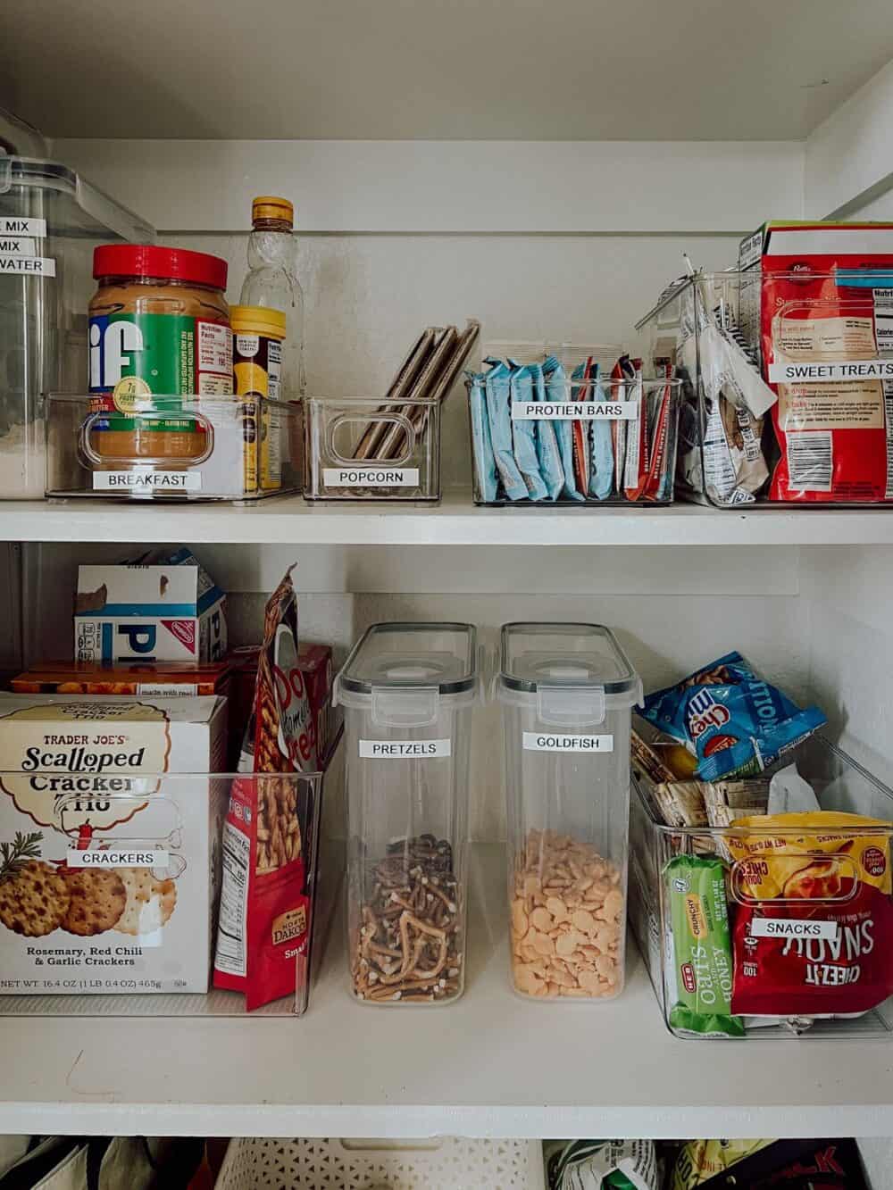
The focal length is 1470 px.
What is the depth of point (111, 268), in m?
1.00
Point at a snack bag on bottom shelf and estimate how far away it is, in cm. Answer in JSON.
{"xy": [271, 824], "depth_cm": 101.8}
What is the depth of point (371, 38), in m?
1.02
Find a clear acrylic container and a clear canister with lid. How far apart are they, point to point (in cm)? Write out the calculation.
Clear acrylic container: at (406, 810), depth ≈ 104.7 cm
Clear canister with lid: at (568, 806), depth ≈ 104.8 cm
Gap in the image plane ≈ 11.5 cm
Depth gap = 104.8 − 104.7 = 0.1 cm
Distance = √(gap in the image plane² + depth gap²) = √(11.5² + 0.1²) = 11.5 cm
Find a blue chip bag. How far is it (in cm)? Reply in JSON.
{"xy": [731, 719], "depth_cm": 115.2}
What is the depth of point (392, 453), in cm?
103.2
